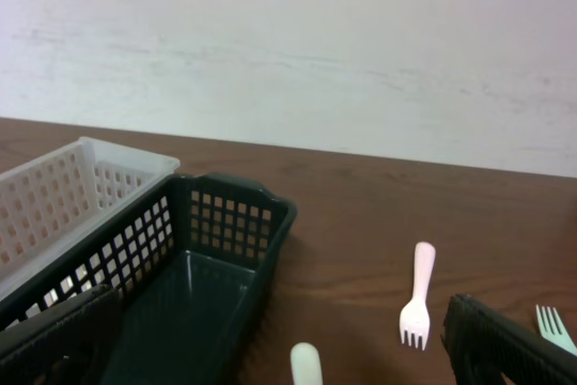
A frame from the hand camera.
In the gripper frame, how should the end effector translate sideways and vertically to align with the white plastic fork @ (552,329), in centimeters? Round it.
The alignment correction needed for the white plastic fork @ (552,329) in gripper coordinates is 25 centimeters to the right and 18 centimeters down.
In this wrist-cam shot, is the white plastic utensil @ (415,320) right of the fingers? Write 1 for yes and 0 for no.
1
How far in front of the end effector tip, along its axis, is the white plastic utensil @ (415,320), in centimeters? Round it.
Something like 16 centimeters.
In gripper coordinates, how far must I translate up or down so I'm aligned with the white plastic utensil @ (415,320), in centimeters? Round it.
The up/down offset of the white plastic utensil @ (415,320) from the tool axis, in the gripper's frame, is 16 centimeters down.
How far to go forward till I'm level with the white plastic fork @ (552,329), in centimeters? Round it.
Approximately 16 centimeters.
